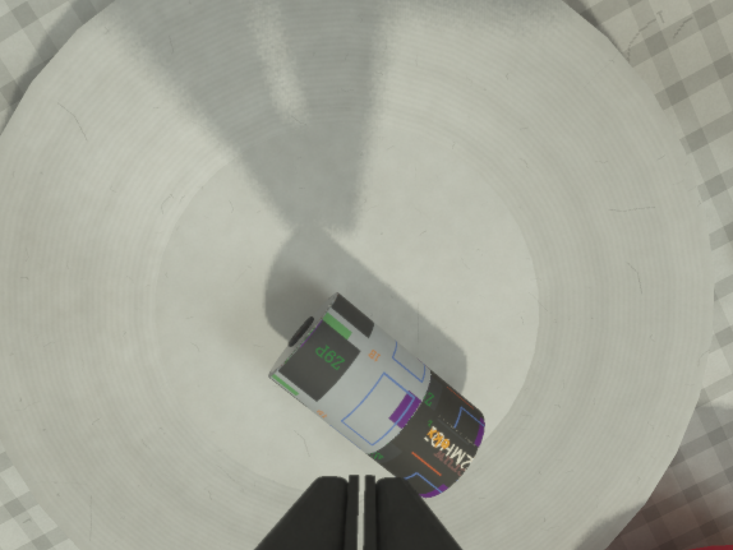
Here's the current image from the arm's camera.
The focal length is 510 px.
Let me check the distance from the spot at <480, 434> to the spot at <355, 21>. Measure in m. Reply in plain English. 0.127 m
Estimate the real-world distance between the spot at <442, 476> and the spot at <493, 314>. Measure in m. Reply in plain English. approx 0.056 m
Is the plate at <310, 189> more than 0.2 m from where the picture was taken? Yes or no? no
What's the camera depth reading for the spot at <355, 21>? Measure in m. Reply in plain English. I'd estimate 0.147 m.
0.066 m — is the battery at <381, 397> closer than that to the camera? Yes or no? no
What's the camera's distance to the spot at <480, 434>? Measure in m. Reply in plain English. Roughly 0.153 m.
how far away is the battery at <381, 397> from the plate at <310, 189>
Measure in m. Reply in plain English. Somewhere around 0.070 m.
Please report the distance between the lens and the spot at <473, 375>. Measure in m. Reply in plain English. About 0.177 m from the camera.
